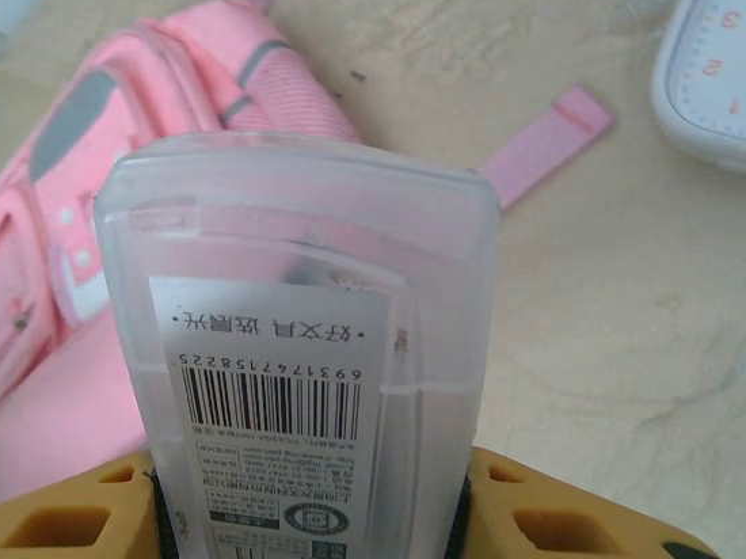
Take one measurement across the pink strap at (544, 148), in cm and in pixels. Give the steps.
Actual size ≈ 2.5 cm
Edges: (526, 127), (560, 166)
Size in pixels = √((560 − 526)² + (166 − 127)²) = 52 px
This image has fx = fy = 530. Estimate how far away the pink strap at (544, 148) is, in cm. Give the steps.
Depth = focal length × actual size / size in pixels = 530 × 2.5 / 52 = 25.5 cm
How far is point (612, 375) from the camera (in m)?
0.222
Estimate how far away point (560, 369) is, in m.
0.234
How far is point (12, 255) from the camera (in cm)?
38.0
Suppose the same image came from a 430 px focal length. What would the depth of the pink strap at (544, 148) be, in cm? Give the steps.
Depth = focal length × actual size / size in pixels = 430 × 2.5 / 52 = 20.7 cm
